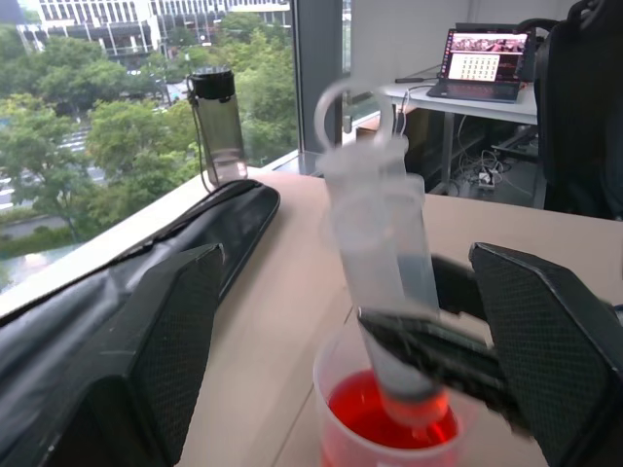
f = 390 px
In this picture, how far from the camera is pixel (297,202)? Answer in inches. Tell me briefly.
I'd say 20.9 inches.
Is pixel (242,212) or is pixel (243,277) the farther one from the camera? Tell me briefly.
The farther one is pixel (242,212).
Depth reading at pixel (567,294)? Answer in inches. Tell me briefly.
I'd estimate 2.7 inches.
Tell which is farther away: pixel (479,279) or pixel (151,248). Tell me briefly.
My answer is pixel (151,248).
How far would I have to move to get from pixel (479,279) to pixel (520,377) in a straight line? Answer in inches. Tell me briefly.
Around 1.2 inches, point to point.
I'd like the distance from the camera to pixel (520,377). Answer in inches. Tell me briefly.
Around 3.1 inches.
How far does pixel (567,294) sit from pixel (242,212)? Answer in inches. Tell me briefly.
17.0 inches or so.
